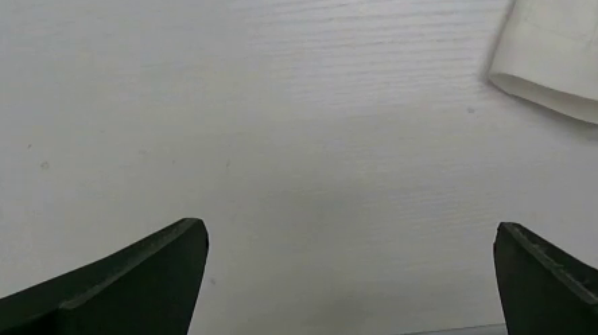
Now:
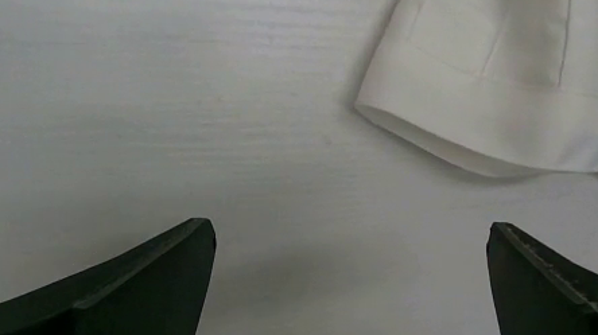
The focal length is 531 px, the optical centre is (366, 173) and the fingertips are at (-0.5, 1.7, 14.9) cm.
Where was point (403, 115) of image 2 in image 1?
[525, 76]
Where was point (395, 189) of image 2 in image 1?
[528, 145]
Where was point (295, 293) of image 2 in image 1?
[450, 240]
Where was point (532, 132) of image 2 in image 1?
out of view
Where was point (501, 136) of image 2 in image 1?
out of view
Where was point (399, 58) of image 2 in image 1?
[520, 35]
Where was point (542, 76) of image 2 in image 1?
out of view
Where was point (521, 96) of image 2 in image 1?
out of view
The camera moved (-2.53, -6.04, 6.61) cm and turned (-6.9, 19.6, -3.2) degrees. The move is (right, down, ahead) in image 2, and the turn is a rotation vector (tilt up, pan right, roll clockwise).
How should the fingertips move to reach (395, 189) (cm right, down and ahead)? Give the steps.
In image 1: (528, 145)
Lens distortion: small
With the camera's turn undone = (528, 145) rotated by (6.9, -19.6, 3.2) degrees = (345, 86)
Shift in y = 86 − 189 = -103 px
Pixels from centre = 86 − 173 = -87 px
Depth = (focal length × move down − pixels from centre × move ahead) ÷ shift = (531 × (-6.04) − (-87) × 6.61) ÷ (-103) = (-3207.24 − (-575.07)) ÷ (-103) = -2632.17 ÷ (-103) = 25.6 cm
Right of the camera = (x − centre x) × depth ÷ focal length = (395 − 366) × 25.6 ÷ 531 = 1.4 cm
Down from the camera = (y − centre y) × depth ÷ focal length = (189 − 173) × 25.6 ÷ 531 = 0.8 cm
Offset = (right, down, depth) − fingertips = (1.4, 0.8, 25.6) − (-0.5, 1.7, 14.9) = (1.9, -0.9, 10.7) cm
Between the fingers? no
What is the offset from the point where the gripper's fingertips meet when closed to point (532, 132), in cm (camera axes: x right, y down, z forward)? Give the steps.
In image 1: out of view, so can't triangulate
Depth ≈ 22.4 cm
Right of the camera = (x − centre x) × depth ÷ focal length = (532 − 366) × 22.4 ÷ 531 = 7.0 cm
Down from the camera = (y − centre y) × depth ÷ focal length = (132 − 173) × 22.4 ÷ 531 = -1.7 cm
Offset = (right, down, depth) − fingertips = (7.0, -1.7, 22.4) − (-0.5, 1.7, 14.9) = (7.5, -3.4, 7.5) cm
Between the fingers? no
